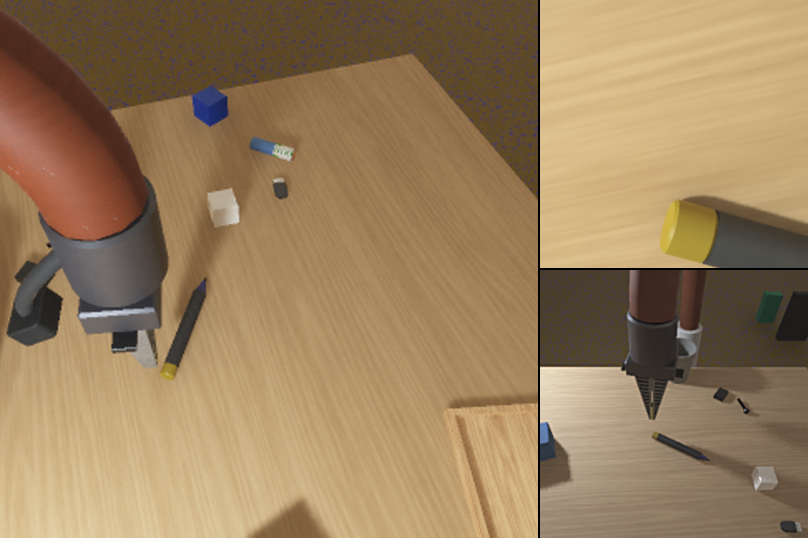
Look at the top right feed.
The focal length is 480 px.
Query: How far is the spot at x=755, y=14 from me, looking through this camera in mm?
Result: 122 mm
Query: depth of the spot at x=633, y=255
Use mm.
Result: 157 mm
Query: For this image, is the camera closer to the spot at x=570, y=215 or not, when compared with the spot at x=560, y=15? Answer yes or no.
Result: no
Query: Find the real distance, not the image one, between the spot at x=702, y=245 and the spot at x=754, y=80. Use mm.
Result: 48 mm
Query: Compute the norm of the vector from the spot at x=560, y=15 to the spot at x=570, y=215. Use mm.
Result: 62 mm
Query: depth from camera for the spot at x=762, y=108
Use mm.
Result: 134 mm
